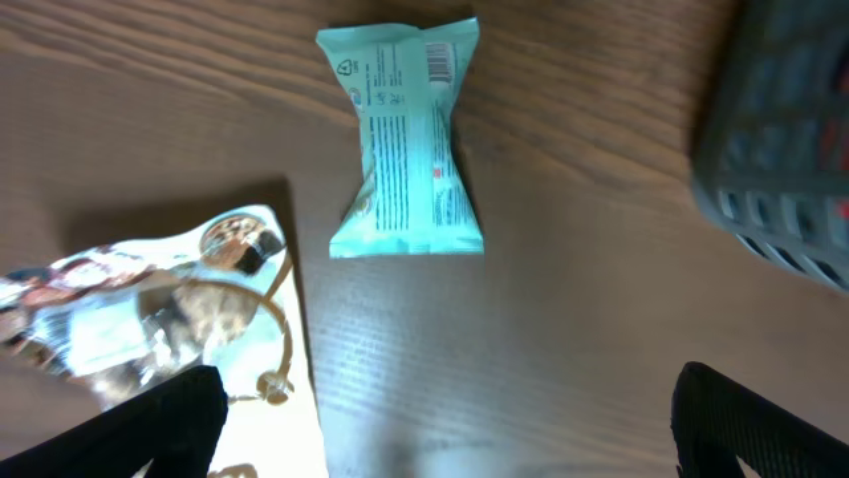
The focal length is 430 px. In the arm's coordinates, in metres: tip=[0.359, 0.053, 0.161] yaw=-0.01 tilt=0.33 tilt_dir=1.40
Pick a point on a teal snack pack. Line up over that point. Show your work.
Teal snack pack: pixel (399, 64)
Where the gripper would land: (410, 257)
Offset right in the image ≈ -0.007 m
Offset up in the image ≈ 0.105 m
Image right, in the arm's axes = (cos(yaw), sin(yaw)) = (cos(-0.01), sin(-0.01)) = (1.000, -0.010)
Image up, in the arm's axes = (-sin(yaw), cos(yaw)) = (0.010, 1.000)
Move = offset right · image right + offset up · image up = -0.007 · (1.000, -0.010) + 0.105 · (0.010, 1.000) = (-0.006, 0.105) m
Goal = tip + move = (0.359, 0.053) + (-0.006, 0.105) = (0.353, 0.158) m
Length of the move = √((-0.006)² + 0.105²) = 0.105 m
Already lined up (within 0.02 m)? 0.105 ≥ 0.02, so no
